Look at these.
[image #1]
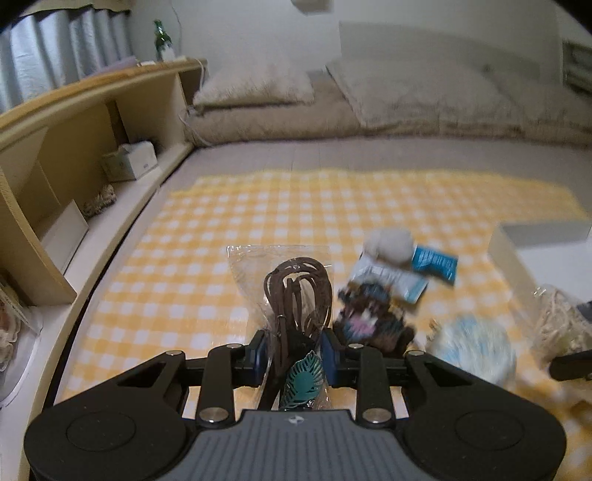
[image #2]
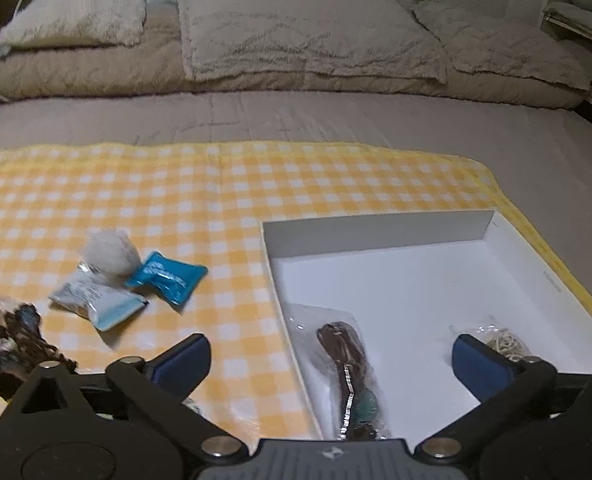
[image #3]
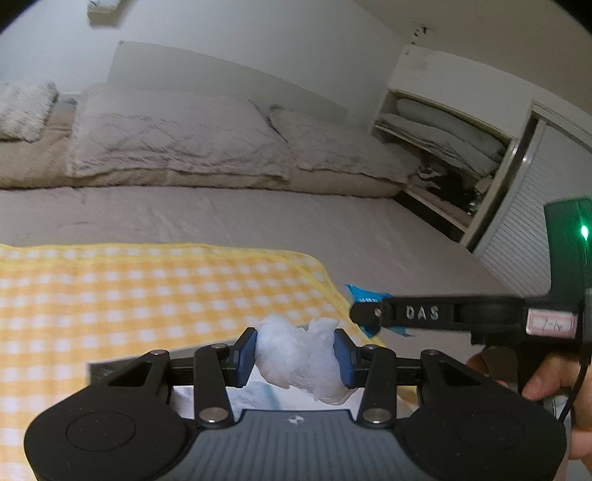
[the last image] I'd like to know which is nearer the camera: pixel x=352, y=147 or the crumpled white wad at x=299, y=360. the crumpled white wad at x=299, y=360
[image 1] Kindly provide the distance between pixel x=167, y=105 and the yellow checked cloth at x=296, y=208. 24.9 inches
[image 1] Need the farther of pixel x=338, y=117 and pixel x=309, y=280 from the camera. pixel x=338, y=117
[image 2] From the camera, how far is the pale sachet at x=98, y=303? 12.1 inches
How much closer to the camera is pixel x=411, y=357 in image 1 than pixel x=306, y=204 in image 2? 16.0 inches
